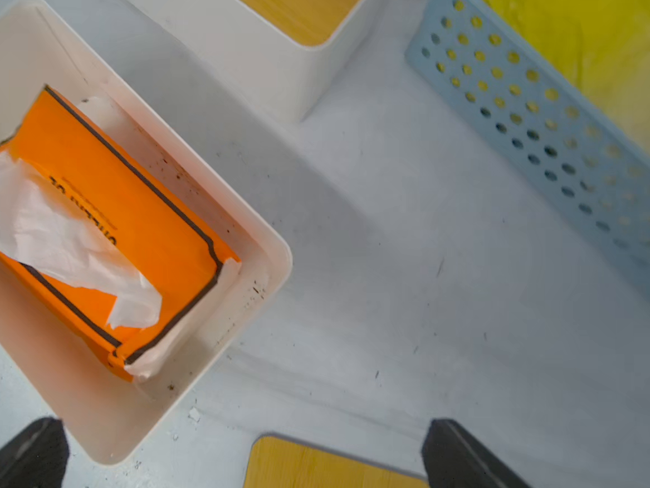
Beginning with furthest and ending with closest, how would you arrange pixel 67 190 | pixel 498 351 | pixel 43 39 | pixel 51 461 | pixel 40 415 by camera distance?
pixel 498 351 → pixel 40 415 → pixel 43 39 → pixel 67 190 → pixel 51 461

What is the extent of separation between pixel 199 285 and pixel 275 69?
0.456 ft

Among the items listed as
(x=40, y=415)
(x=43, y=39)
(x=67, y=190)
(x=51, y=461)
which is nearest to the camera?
(x=51, y=461)

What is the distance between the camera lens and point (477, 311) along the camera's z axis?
0.965 ft

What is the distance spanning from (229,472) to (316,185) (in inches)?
7.66

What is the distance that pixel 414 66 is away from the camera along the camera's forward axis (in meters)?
0.314

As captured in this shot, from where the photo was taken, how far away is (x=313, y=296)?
274 millimetres

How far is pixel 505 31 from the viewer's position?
243mm

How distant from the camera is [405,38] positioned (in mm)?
321

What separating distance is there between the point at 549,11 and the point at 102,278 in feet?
0.979

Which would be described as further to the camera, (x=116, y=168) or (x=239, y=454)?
(x=239, y=454)

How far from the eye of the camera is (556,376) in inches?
11.71

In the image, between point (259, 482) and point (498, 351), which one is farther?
point (498, 351)

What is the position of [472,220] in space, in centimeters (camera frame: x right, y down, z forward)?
(10.5, -1.7, 30.5)

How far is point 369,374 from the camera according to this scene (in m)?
0.273

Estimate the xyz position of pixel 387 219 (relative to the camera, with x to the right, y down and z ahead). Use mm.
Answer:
(44, -18, 293)

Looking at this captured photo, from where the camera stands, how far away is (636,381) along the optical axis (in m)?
0.307

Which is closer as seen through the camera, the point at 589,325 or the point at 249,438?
the point at 249,438

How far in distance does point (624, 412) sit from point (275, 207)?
267mm

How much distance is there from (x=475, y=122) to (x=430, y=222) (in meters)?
0.081

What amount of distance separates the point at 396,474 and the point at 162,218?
214 millimetres

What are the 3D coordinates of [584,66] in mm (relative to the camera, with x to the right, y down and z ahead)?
(150, -100, 256)

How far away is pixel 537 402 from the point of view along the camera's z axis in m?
0.292
